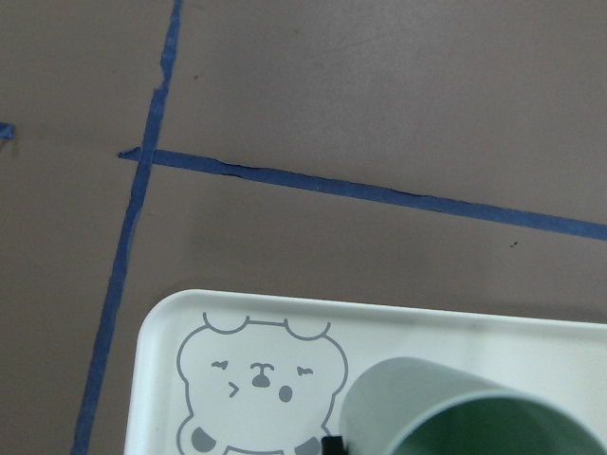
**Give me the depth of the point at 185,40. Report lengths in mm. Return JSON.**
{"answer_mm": 289}

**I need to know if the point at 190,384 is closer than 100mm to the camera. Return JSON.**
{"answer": false}

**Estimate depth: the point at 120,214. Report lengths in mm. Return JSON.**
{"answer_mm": 276}

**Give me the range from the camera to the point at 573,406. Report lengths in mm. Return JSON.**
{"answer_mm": 262}

